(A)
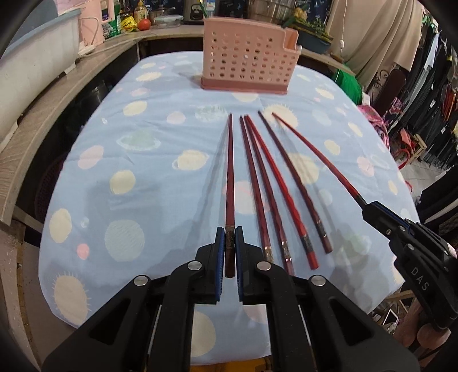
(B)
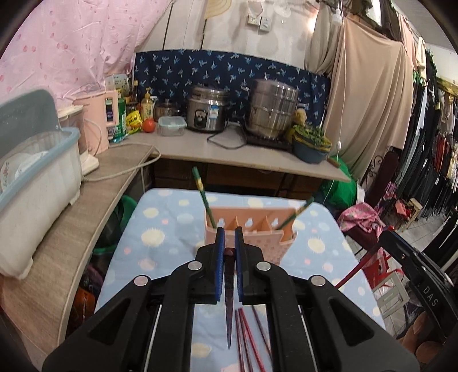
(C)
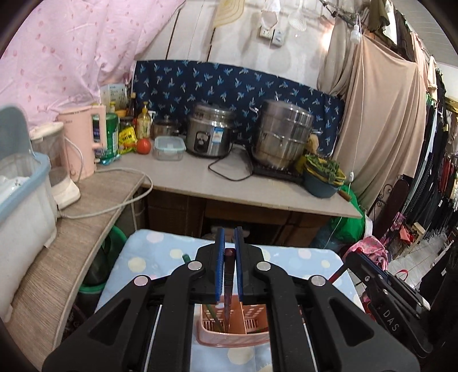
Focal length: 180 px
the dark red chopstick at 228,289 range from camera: 4 in
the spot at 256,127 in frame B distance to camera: 37 in
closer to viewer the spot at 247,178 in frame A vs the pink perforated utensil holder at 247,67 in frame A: the spot at 247,178 in frame A
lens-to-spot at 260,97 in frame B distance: 33 in
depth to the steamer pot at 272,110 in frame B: 33 in
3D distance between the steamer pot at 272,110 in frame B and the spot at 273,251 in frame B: 29 in
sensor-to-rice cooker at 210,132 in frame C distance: 32 in
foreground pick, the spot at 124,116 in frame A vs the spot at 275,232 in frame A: the spot at 275,232 in frame A
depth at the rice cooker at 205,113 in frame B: 35 in
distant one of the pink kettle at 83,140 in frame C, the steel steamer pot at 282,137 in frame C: the steel steamer pot
